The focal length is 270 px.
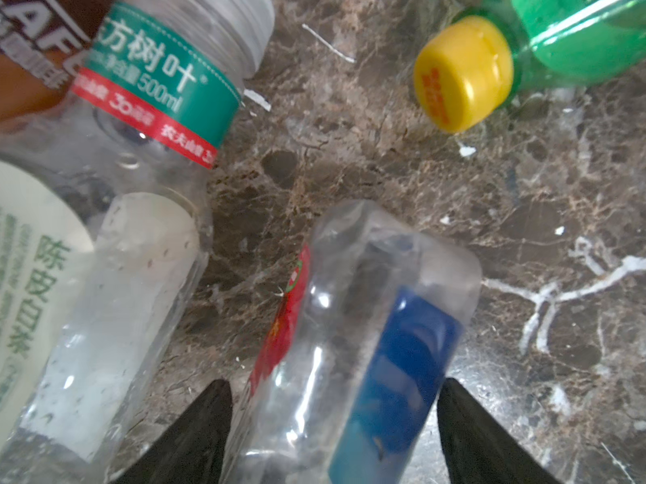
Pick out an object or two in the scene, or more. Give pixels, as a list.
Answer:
- crushed bottle (351,343)

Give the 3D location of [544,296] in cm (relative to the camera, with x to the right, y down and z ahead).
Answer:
(10.6, 2.4, 12.5)

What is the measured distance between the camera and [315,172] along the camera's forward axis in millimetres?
125

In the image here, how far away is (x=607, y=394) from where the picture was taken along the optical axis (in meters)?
0.126

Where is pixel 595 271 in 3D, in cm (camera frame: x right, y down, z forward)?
(13.0, 1.3, 12.4)

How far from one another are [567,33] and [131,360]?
0.505ft

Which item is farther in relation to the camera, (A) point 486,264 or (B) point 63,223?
(A) point 486,264

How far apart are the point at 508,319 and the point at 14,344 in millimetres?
173

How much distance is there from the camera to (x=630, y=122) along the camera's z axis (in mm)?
120

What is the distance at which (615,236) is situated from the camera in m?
0.123

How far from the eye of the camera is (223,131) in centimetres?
9.1

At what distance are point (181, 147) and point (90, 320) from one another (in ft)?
0.156

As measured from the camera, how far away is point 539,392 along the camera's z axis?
12.7cm

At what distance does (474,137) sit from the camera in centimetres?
12.2

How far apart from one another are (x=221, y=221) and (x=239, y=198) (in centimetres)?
1.3

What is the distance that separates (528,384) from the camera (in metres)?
0.127

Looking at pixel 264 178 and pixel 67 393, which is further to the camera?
pixel 264 178
